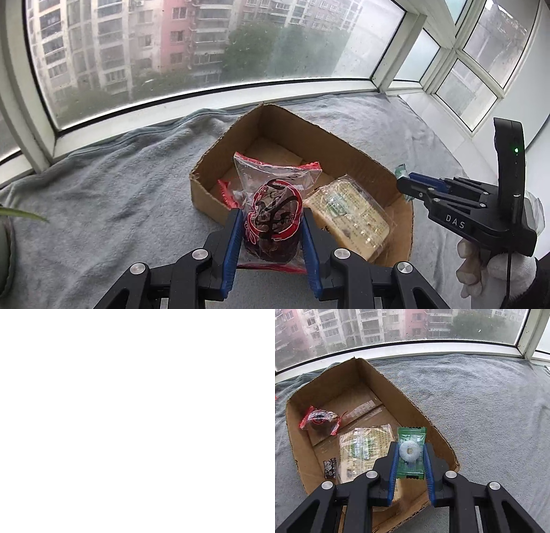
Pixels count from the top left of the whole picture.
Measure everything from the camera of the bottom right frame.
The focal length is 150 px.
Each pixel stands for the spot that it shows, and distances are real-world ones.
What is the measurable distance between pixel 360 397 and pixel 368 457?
139 mm

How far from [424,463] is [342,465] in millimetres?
112

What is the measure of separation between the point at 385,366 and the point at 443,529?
1.098ft

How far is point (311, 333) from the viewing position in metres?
0.247

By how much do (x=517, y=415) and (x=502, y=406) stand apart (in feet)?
0.132

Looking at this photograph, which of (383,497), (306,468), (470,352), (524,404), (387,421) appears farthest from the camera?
(470,352)

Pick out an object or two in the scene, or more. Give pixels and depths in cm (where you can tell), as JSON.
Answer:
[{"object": "red-edged snack bag", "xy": [319, 420], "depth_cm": 19.6}, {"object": "box", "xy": [297, 449], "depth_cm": 15.4}, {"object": "small dark packet", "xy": [329, 467], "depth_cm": 16.7}, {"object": "green mint candy packet", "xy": [411, 449], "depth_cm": 11.7}, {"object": "grey towel", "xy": [491, 414], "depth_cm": 25.1}, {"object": "large clear biscuit pack", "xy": [363, 447]}]

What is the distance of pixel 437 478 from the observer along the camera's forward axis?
0.264 feet

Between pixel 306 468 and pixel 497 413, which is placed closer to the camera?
pixel 306 468

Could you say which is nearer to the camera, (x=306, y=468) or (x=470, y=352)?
(x=306, y=468)

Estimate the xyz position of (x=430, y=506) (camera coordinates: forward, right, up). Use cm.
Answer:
(17.3, 2.4, -11.6)

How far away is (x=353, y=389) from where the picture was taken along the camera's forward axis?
0.892 ft

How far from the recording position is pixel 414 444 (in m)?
0.119

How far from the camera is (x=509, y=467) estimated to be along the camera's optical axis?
196 millimetres

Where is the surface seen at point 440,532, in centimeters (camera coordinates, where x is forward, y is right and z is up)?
(15.3, 3.8, -15.1)

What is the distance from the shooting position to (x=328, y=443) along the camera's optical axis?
21.1 cm

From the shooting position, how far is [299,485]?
0.172 m

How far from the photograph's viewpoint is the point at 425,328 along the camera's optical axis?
1.015 ft
